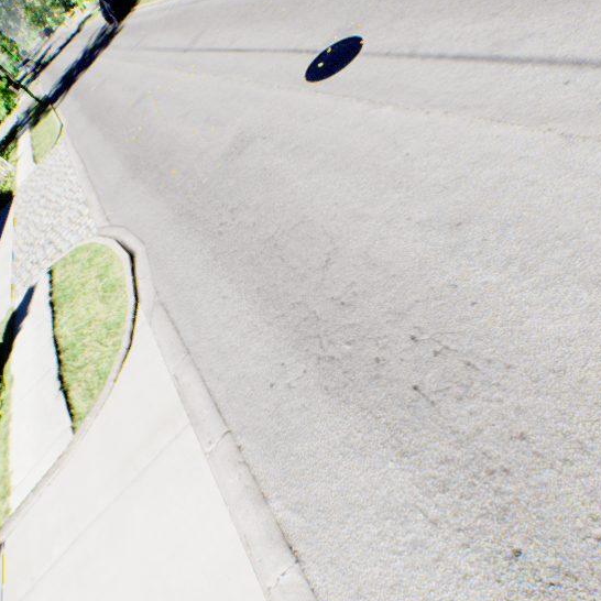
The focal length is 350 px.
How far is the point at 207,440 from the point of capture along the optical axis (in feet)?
12.0

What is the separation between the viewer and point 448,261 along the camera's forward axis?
11.2ft

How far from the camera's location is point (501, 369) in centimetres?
274

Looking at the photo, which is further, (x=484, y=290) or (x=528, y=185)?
(x=528, y=185)

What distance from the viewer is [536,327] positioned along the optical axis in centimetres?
278

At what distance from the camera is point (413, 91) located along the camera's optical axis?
4.93 meters

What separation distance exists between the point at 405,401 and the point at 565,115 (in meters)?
3.18

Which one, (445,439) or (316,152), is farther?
(316,152)

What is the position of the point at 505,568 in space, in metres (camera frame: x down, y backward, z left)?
(1.64, -2.18, -1.25)

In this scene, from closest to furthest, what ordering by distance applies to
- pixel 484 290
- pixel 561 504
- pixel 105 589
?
pixel 561 504 → pixel 484 290 → pixel 105 589

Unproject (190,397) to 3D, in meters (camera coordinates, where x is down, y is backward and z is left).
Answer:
(1.16, -4.08, 1.31)

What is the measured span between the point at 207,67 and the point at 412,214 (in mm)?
9167

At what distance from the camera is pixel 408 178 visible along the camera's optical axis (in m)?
4.17

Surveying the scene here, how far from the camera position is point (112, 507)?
150 inches

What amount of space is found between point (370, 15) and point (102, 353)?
297 inches

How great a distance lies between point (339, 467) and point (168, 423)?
219 cm

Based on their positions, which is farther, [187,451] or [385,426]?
[187,451]

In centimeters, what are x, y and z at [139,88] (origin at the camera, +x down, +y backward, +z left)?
(-783, -1296, 601)

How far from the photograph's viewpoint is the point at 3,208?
15.2 meters

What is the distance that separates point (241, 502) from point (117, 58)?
924 inches

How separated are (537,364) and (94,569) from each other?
4.63m

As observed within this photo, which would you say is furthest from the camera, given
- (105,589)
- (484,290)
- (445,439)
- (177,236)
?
(177,236)

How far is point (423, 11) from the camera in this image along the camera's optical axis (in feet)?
19.1
